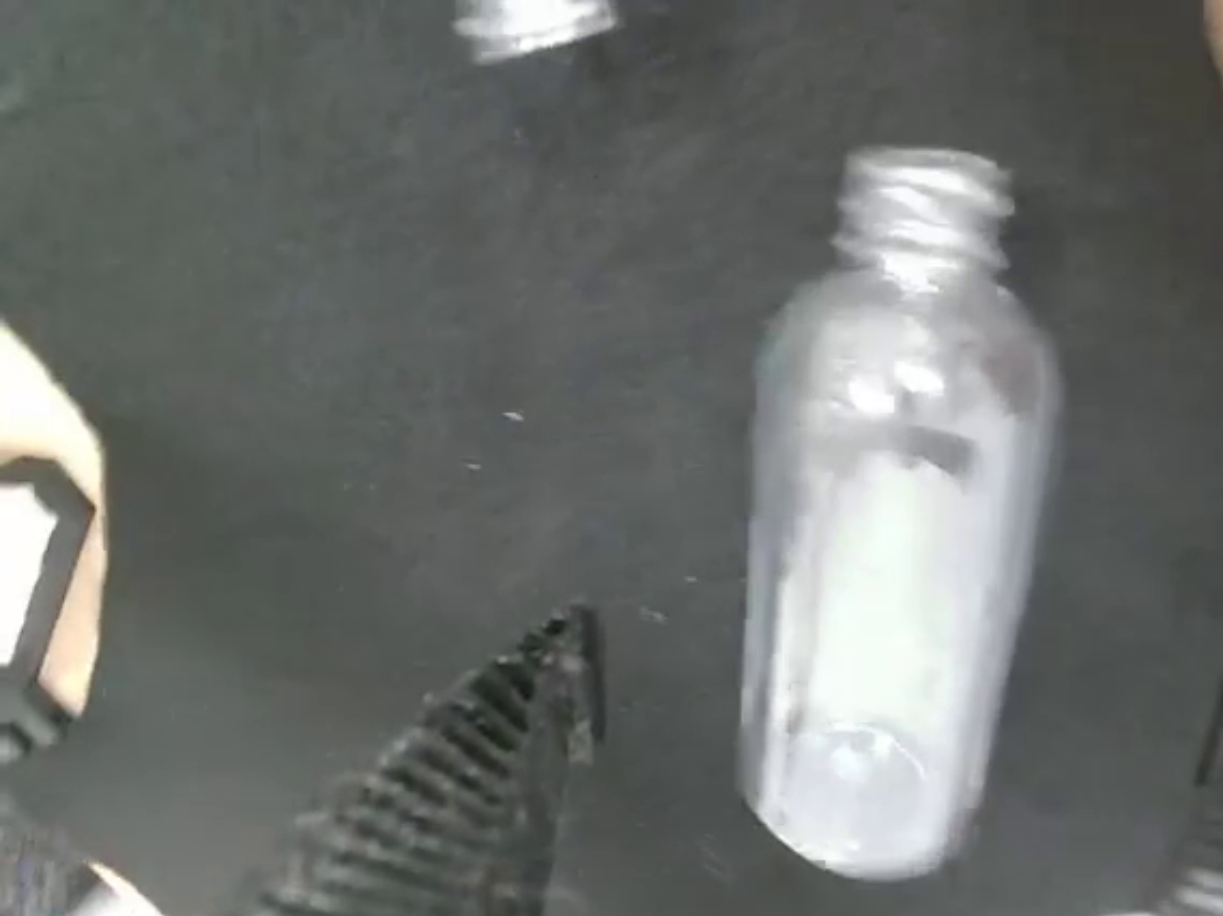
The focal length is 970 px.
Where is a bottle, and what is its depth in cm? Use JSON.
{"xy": [910, 381], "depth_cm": 16.6}
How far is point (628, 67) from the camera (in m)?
0.151
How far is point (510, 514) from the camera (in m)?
0.188
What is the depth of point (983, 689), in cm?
19.3
